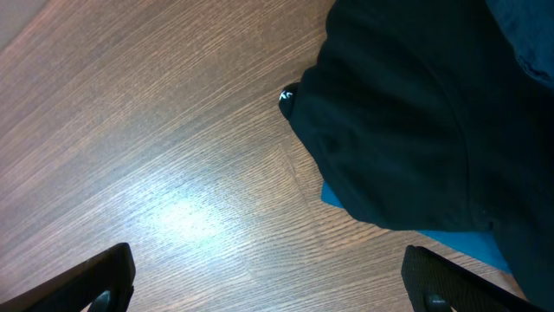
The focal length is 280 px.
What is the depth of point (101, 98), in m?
0.31
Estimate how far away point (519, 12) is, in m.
0.16
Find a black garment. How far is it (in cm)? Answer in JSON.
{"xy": [418, 111], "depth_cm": 18.9}
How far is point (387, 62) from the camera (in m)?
0.20
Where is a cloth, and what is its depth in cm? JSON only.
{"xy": [472, 243], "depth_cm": 19.4}
